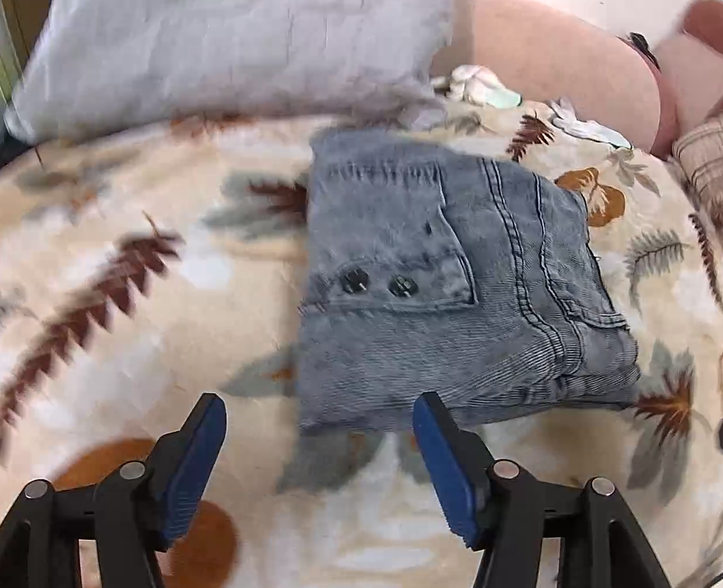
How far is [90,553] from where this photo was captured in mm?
114

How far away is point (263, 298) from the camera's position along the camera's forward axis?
0.750 feet

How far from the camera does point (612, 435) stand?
188 mm

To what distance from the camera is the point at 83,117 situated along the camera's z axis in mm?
305

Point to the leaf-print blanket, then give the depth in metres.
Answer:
(103, 332), 0.195 metres

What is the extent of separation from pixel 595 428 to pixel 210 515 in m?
0.240

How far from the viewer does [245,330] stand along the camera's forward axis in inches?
8.36

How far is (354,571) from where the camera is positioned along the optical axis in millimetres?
136

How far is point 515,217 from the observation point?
8.55 inches

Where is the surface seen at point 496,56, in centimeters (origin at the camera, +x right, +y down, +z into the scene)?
(24.1, -39.8, 47.6)

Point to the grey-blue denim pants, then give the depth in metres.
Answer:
(442, 285), 0.172 metres

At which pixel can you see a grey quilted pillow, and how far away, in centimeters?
(244,23), 29.6 centimeters

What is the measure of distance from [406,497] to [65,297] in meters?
0.276

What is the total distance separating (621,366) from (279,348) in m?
0.215

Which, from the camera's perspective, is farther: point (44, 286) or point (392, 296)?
point (44, 286)

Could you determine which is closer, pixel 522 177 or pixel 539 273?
pixel 539 273

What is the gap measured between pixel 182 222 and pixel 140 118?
0.203 m

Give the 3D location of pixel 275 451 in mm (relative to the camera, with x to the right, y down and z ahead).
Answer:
(-43, 82, 169)

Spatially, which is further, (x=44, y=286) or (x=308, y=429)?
(x=44, y=286)

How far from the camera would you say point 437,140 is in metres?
0.377
